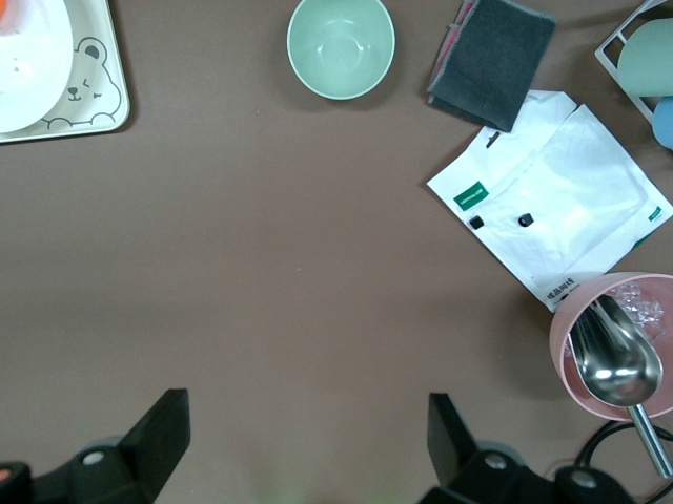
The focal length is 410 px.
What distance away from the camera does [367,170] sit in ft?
1.766

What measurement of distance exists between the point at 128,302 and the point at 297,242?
0.259m

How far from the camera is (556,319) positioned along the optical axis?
538 mm

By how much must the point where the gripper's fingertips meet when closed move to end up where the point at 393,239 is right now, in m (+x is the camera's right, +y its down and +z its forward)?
(0.086, -0.079, 0.397)

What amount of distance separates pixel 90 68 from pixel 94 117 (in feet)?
0.189

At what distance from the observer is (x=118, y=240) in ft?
1.829

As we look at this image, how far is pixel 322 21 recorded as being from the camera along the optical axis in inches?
18.88

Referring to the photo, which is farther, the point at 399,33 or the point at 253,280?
the point at 253,280

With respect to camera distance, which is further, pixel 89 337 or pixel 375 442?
pixel 375 442

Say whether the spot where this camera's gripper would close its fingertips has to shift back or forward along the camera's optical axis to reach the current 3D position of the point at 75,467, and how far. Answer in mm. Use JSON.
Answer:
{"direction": "back", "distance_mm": 62}

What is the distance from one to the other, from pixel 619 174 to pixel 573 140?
3.18 inches

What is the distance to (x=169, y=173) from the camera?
53.8 centimetres

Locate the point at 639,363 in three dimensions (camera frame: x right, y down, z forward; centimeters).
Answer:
(38.2, 14.0, 51.2)

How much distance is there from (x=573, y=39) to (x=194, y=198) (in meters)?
0.528

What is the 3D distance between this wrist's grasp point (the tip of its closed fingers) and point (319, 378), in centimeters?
46.5

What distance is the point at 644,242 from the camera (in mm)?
563

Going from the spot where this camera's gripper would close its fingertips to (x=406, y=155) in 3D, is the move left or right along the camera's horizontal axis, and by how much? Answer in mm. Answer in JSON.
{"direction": "right", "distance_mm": 99}

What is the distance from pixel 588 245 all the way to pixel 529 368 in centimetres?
19.9

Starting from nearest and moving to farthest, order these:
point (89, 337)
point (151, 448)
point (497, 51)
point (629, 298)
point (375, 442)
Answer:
1. point (151, 448)
2. point (497, 51)
3. point (629, 298)
4. point (89, 337)
5. point (375, 442)

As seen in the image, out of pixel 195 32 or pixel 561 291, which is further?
pixel 561 291

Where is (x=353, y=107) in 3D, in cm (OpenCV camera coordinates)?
(1.9, -18.7, 51.9)

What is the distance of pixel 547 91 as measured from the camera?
0.516 metres

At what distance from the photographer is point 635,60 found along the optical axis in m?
0.468

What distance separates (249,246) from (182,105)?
0.657 ft

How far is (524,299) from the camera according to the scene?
0.582 metres

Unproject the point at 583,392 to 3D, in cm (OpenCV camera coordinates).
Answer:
(32.1, 18.3, 53.1)

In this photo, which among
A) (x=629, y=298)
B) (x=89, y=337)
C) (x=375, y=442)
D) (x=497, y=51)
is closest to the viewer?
(x=497, y=51)
